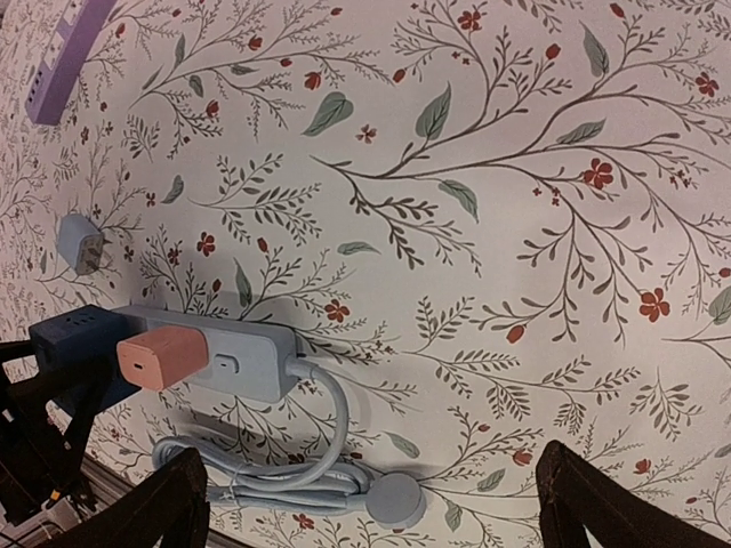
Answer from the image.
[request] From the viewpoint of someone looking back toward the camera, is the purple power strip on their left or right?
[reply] right
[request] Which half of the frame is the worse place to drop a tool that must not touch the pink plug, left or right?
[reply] left
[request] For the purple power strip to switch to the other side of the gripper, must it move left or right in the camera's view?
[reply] right
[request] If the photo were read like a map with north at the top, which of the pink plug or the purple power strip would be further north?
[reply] the purple power strip
